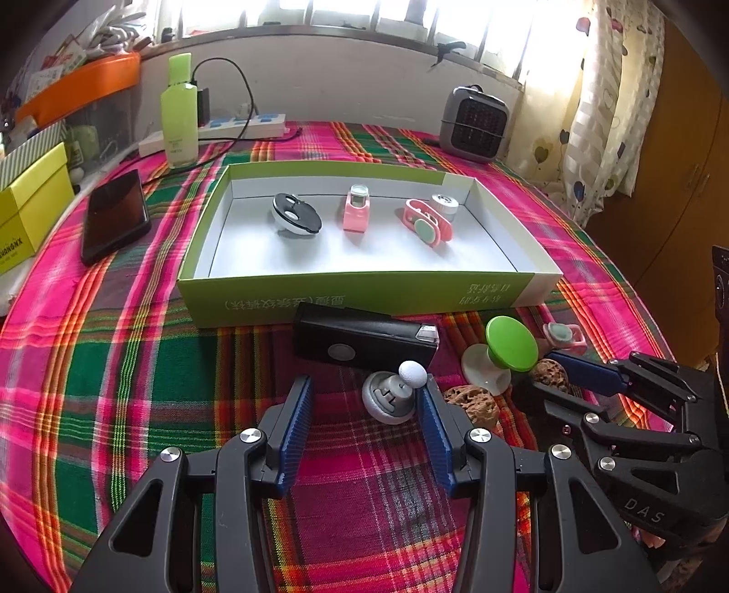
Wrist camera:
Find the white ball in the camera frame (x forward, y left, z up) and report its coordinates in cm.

(10.8, -1.9, -2.5)

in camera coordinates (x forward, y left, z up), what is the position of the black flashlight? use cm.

(12.2, 0.1, -1.3)

